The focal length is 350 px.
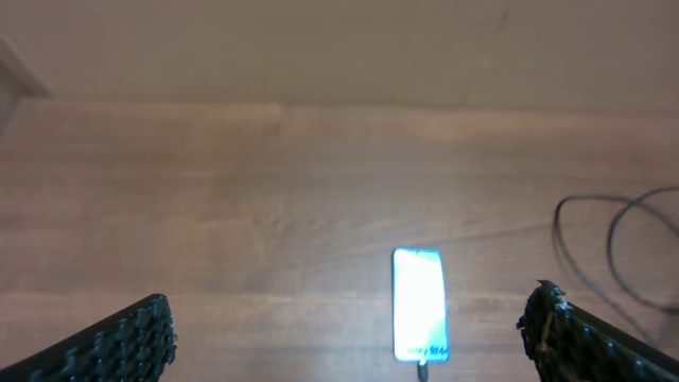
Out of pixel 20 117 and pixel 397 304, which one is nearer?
pixel 397 304

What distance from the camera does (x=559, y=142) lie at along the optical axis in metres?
0.672

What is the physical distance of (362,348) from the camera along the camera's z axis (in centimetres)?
47.7

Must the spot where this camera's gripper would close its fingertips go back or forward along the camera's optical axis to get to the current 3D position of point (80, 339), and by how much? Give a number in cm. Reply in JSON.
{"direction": "back", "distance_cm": 2.8}

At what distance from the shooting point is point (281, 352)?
0.468m

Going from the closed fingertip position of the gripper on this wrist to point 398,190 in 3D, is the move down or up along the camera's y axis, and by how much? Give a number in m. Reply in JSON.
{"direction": "up", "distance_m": 0.036}

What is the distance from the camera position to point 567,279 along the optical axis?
54.1cm

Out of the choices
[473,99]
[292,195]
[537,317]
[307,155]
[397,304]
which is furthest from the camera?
[473,99]

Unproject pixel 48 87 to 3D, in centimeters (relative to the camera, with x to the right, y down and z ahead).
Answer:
(-54.6, -19.5, 63.8)

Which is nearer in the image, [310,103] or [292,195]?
[292,195]

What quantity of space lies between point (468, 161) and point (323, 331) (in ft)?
1.292

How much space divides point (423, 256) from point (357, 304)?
0.127 meters

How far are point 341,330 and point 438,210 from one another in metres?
0.253

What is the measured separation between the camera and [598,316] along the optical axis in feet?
1.692

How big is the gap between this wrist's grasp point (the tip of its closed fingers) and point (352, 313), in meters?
0.428

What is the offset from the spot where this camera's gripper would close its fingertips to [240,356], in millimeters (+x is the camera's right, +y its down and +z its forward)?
(-134, 188, 368)

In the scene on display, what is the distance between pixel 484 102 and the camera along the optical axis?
68.4 centimetres

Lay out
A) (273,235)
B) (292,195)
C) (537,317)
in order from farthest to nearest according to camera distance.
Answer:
(292,195) > (273,235) > (537,317)

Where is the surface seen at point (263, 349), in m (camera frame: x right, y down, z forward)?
(-0.105, 0.216, 0.469)

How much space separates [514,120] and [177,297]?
685 millimetres

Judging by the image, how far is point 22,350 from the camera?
0.452 metres

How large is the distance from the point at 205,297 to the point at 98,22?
0.452 m

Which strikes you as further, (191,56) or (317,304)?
(191,56)

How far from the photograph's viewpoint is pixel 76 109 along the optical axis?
0.645 m

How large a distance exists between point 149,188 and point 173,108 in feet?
0.572

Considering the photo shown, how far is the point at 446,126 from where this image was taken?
67.3 centimetres

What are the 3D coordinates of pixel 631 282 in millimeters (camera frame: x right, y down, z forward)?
(465, 145, 544)
